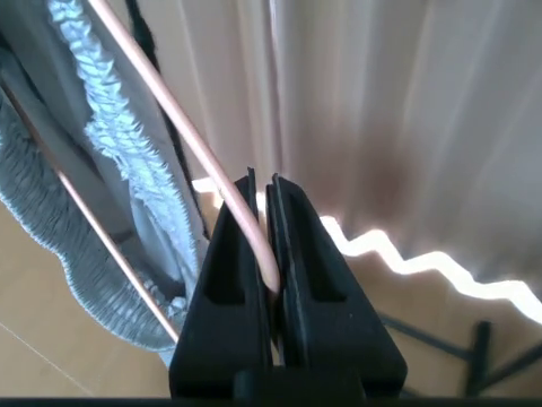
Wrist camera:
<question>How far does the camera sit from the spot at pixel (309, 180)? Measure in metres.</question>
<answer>I'd say 1.063m.</answer>
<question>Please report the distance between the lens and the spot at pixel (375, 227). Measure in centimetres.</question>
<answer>Close to 108.4cm.</answer>
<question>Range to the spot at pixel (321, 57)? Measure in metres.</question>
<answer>About 0.760m.</answer>
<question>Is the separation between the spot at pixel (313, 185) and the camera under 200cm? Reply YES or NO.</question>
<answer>YES</answer>
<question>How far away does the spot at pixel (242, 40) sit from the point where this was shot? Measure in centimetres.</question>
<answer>That's 78.4cm.</answer>
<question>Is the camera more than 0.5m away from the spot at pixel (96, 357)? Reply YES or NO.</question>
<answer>YES</answer>
